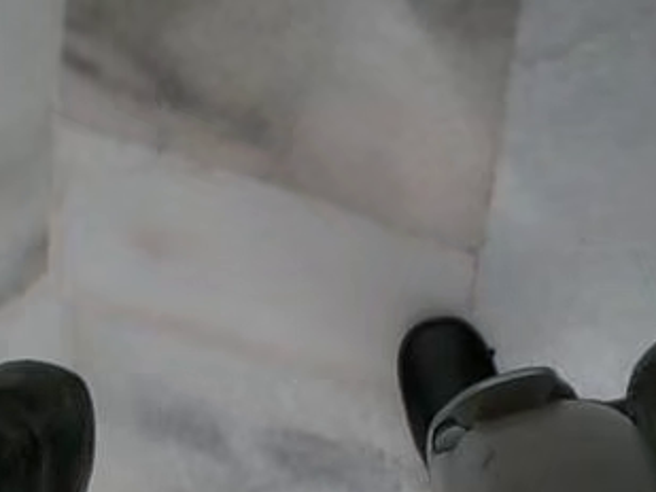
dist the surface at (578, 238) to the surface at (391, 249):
13 centimeters
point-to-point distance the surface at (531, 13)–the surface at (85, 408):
54 centimeters
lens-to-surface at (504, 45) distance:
59 centimeters
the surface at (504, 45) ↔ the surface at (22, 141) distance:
34 centimeters
